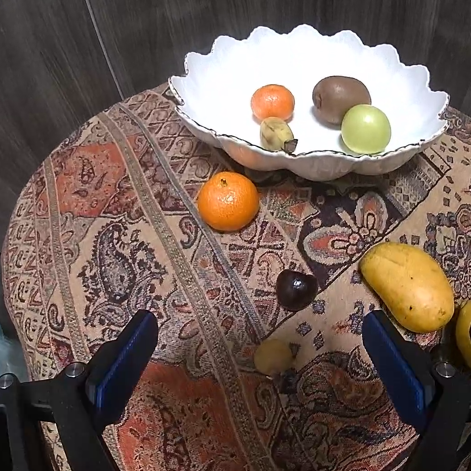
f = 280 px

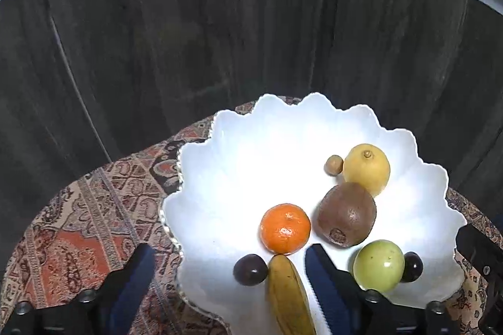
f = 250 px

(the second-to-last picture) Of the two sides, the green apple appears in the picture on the right.
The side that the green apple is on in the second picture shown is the right.
